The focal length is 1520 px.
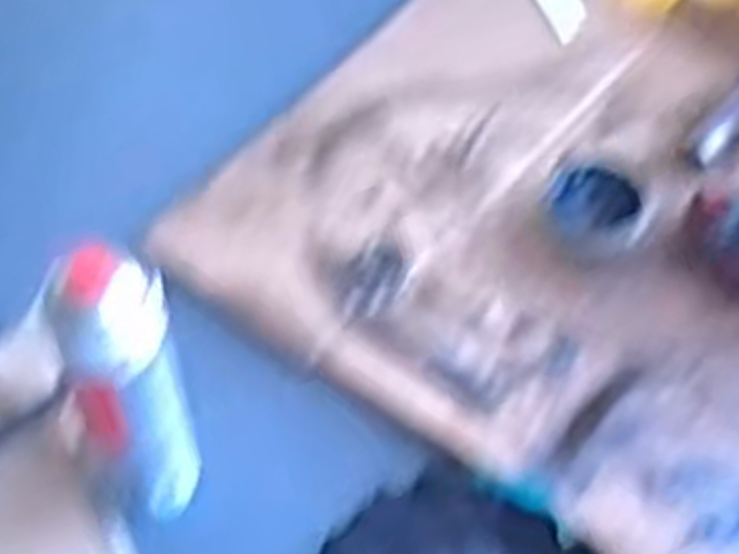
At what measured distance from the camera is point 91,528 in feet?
3.161

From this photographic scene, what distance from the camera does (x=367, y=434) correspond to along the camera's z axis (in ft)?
3.259

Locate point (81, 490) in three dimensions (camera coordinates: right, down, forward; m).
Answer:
(-0.188, 0.140, 0.974)

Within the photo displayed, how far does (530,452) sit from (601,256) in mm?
190

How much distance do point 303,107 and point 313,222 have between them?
12.0 cm

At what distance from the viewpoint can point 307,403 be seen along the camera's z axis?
1.013 m

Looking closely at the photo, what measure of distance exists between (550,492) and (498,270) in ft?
0.669

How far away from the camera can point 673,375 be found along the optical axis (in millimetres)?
1019

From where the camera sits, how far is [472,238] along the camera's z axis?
1.107 meters

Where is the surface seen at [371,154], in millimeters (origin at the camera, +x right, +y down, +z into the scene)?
(0, -91, 1154)

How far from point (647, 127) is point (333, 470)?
370 millimetres

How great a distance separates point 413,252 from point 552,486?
228mm

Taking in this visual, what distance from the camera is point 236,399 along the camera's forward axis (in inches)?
40.16

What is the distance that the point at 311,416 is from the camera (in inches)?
39.60

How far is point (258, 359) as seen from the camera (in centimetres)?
104.4

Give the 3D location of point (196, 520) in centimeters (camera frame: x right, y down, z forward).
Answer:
(-11.1, 15.7, 96.2)

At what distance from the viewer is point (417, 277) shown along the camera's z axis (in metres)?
1.080
